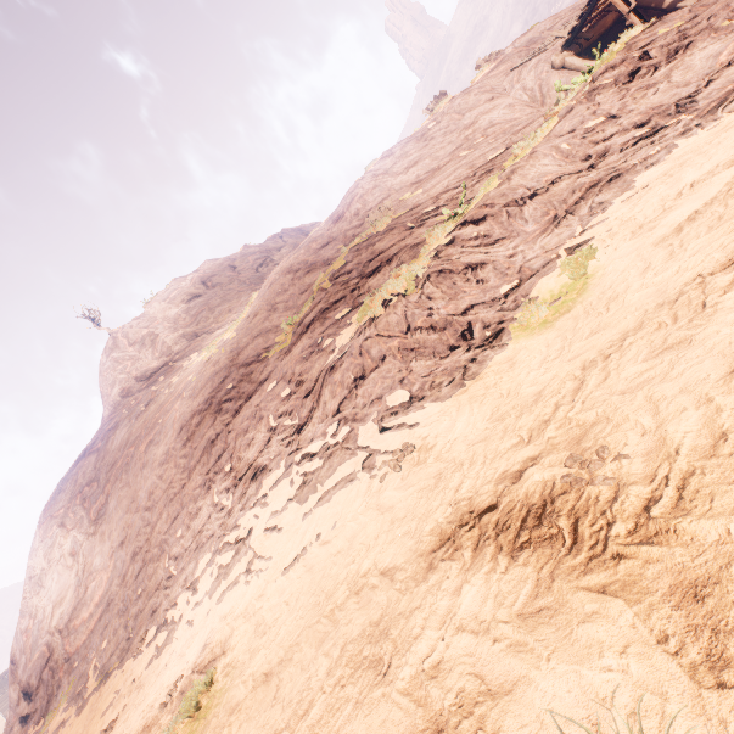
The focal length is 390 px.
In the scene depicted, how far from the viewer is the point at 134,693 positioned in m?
8.19

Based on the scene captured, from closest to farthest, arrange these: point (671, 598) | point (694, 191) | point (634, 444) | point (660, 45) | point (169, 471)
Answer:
1. point (671, 598)
2. point (634, 444)
3. point (694, 191)
4. point (660, 45)
5. point (169, 471)

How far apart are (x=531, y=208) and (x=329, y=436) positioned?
18.9 ft

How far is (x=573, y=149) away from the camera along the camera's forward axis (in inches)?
299

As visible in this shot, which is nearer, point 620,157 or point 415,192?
point 620,157

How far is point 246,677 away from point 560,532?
4.10 metres

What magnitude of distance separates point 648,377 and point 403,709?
96.7 inches

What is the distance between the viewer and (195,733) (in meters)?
4.20

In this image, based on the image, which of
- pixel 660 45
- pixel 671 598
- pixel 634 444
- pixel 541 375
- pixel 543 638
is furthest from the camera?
pixel 660 45

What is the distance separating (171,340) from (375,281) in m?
26.6

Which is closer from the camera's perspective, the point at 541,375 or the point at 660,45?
the point at 541,375

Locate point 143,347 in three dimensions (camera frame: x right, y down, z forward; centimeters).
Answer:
(-1889, -164, 3310)

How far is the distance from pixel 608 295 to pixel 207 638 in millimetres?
7737

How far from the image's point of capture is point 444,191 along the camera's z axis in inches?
468

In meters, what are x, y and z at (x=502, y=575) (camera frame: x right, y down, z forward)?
(0.76, 1.16, 2.16)

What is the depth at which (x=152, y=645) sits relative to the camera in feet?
30.9

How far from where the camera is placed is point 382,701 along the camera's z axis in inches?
84.1

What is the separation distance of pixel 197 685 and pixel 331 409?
14.9ft

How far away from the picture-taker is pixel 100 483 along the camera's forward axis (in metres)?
21.3

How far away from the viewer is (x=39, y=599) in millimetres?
20520

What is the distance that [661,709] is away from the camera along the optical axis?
111 centimetres

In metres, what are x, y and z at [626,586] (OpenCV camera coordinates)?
(1.02, 0.87, 1.52)

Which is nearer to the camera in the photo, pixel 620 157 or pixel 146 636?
pixel 620 157
